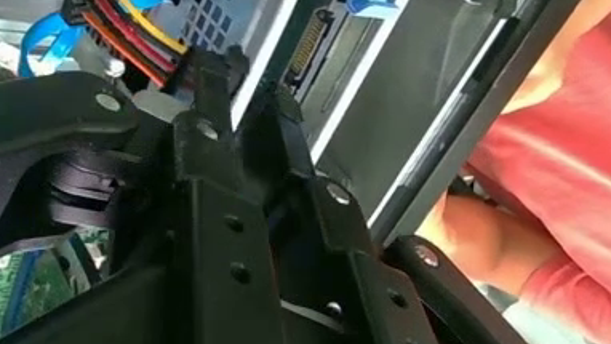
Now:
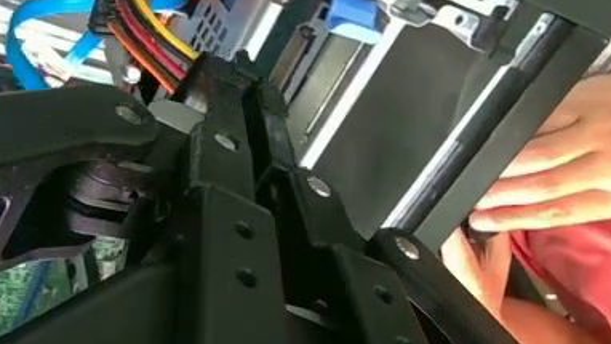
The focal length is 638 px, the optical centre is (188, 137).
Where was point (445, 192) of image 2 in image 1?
[453, 141]
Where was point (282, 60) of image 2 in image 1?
[301, 45]
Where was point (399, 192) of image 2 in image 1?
[408, 149]
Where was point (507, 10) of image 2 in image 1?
out of view
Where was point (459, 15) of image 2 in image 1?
out of view
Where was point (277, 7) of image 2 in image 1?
out of view
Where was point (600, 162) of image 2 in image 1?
hidden
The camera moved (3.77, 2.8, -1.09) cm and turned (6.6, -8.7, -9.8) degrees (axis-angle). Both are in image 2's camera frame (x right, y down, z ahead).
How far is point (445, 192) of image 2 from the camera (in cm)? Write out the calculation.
In image 1: (453, 141)
Lens distortion: small
Without the rotation = (453, 141) rotated by (-6.6, 8.7, 9.8) degrees = (567, 276)
Shift in x = 567 - 445 = 122 px
Pixels from centre = 567 - 188 = 379 px
Depth = (focal length × move right - pixels from centre × move ahead) / shift = (638 × 3.77 - 379 × (-1.09)) / 122 = (2405.26 - (-413.11)) / 122 = 2818.37 / 122 = 23.1 cm
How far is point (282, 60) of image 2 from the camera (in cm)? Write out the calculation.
In image 1: (301, 45)
Lens distortion: small
Without the rotation = (301, 45) rotated by (-6.6, 8.7, 9.8) degrees = (411, 146)
Shift in x = 411 - 282 = 129 px
Pixels from centre = 411 - 188 = 223 px
Depth = (focal length × move right - pixels from centre × move ahead) / shift = (638 × 3.77 - 223 × (-1.09)) / 129 = (2405.26 - (-243.07)) / 129 = 2648.33 / 129 = 20.5 cm
